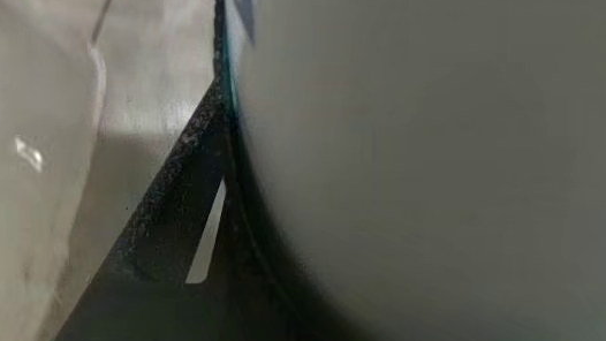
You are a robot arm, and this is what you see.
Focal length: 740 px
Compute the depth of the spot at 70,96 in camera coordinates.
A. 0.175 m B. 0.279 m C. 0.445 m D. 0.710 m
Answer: C
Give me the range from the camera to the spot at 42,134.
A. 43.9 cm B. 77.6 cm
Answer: A
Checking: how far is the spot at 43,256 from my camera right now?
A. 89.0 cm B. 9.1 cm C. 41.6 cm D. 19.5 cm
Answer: C
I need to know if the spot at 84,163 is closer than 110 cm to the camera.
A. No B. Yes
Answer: B
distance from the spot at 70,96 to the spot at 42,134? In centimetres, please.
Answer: 2.7 cm
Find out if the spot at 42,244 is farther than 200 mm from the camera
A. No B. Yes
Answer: B
